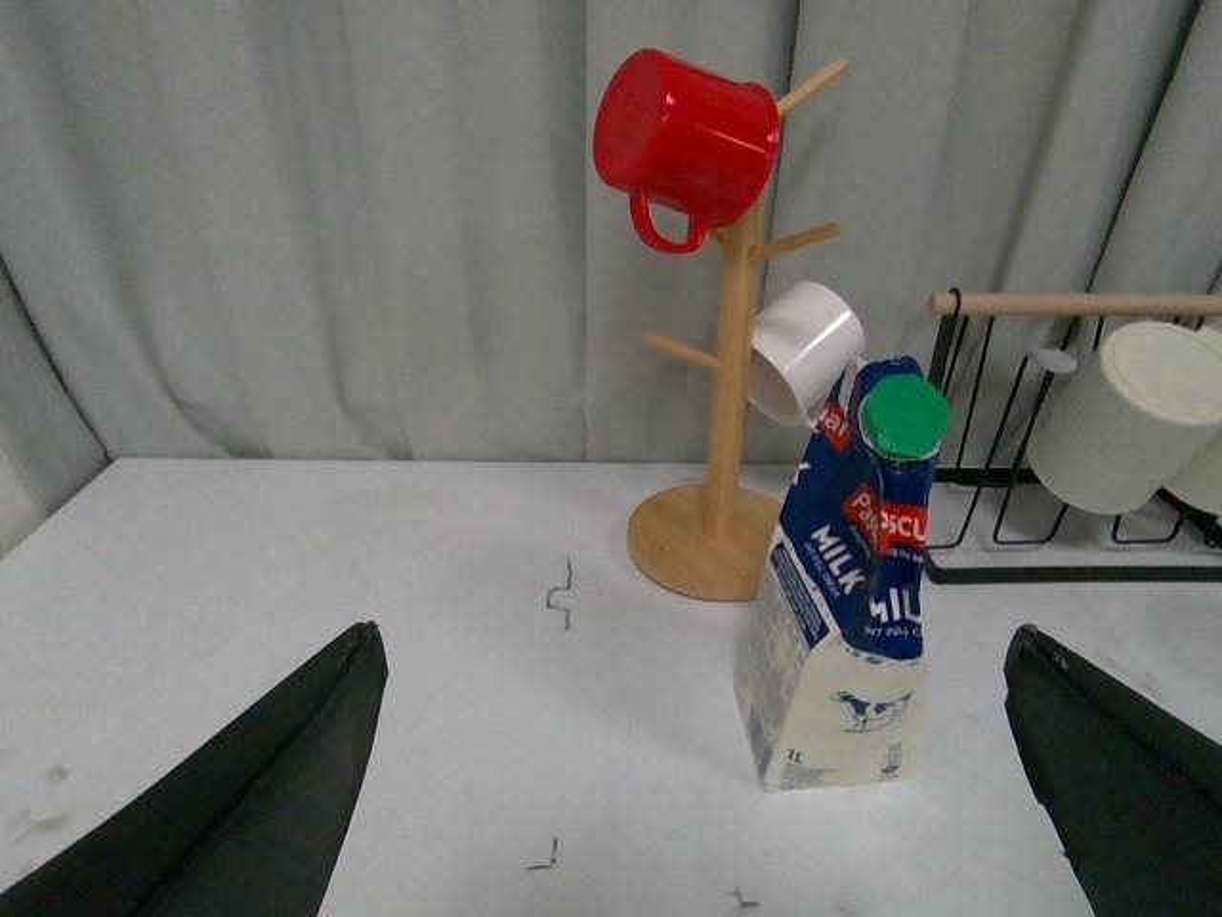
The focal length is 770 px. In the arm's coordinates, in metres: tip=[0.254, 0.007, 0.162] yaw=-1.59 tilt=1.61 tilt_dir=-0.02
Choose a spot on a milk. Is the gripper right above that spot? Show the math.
Milk: at (844, 595)
Spot straight below the gripper: below the image
Offset right in the image: about 0.093 m
Offset up in the image: about 0.180 m
Image right, in the arm's axes = (cos(yaw), sin(yaw)) = (cos(-1.59), sin(-1.59)) = (-0.019, -1.000)
Image up, in the arm's axes = (-sin(yaw), cos(yaw)) = (1.000, -0.019)
Move = offset right * image right + offset up * image up = 0.093 * (-0.019, -1.000) + 0.180 * (1.000, -0.019) = (0.178, -0.096) m
Goal = tip + move = (0.254, 0.007) + (0.178, -0.096) = (0.432, -0.089) m
Distance to move = sqrt(0.178^2 + (-0.096)^2) = 0.202 m
Lined up (within 0.02 m)? 0.202 >= 0.02, so no
